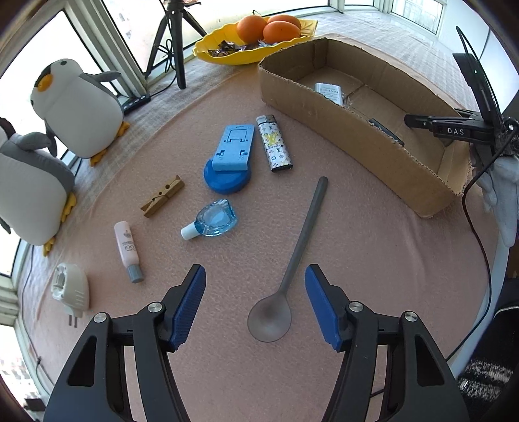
If the box at (357,136) were pushed directly toward the centre of the photo, which way would it move in the image, left or right?
left
Which way, right or left, should the box at (357,136) be pushed, as seen from the camera, to bring it to the middle of the picture?
left
Calling sorted(objects, key=lambda o: o.y) on pixel coordinates with y pointing down, which is first, the patterned lighter at (274,143) or the grey spoon at (294,256)?
the patterned lighter
